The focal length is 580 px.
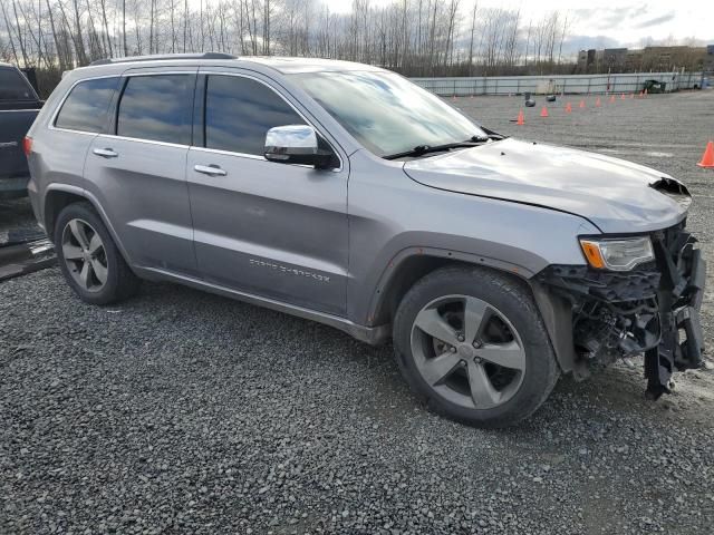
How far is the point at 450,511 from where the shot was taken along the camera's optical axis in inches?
96.8

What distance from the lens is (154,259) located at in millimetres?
4109

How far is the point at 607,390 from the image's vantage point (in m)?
3.33

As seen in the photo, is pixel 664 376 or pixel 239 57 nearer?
pixel 664 376

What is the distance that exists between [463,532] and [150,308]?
319 cm

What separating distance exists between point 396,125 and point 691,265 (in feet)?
5.89

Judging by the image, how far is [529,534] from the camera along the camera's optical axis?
2326mm

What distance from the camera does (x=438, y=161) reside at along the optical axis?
10.3ft

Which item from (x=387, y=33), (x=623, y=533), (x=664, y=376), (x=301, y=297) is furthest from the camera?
(x=387, y=33)

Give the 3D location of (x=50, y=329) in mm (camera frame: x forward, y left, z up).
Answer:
(4262, 2262, -457)

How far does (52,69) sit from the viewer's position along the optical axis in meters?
30.5

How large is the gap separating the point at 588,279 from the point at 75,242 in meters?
3.95

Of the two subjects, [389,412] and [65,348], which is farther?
[65,348]

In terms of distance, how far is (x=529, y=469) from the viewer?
8.89 feet

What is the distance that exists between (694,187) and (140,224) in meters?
8.23

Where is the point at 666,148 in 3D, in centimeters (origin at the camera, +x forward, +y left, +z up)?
(1350, -724, 278)

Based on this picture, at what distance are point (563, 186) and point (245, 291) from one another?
2022 millimetres

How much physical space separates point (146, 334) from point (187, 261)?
70 centimetres

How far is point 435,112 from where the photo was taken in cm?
396

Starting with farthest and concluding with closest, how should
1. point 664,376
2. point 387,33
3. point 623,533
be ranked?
point 387,33 > point 664,376 > point 623,533

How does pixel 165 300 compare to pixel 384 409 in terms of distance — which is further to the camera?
pixel 165 300

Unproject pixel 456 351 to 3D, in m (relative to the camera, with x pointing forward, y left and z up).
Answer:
(2.94, -0.51, -0.43)

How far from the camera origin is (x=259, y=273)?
11.6 ft
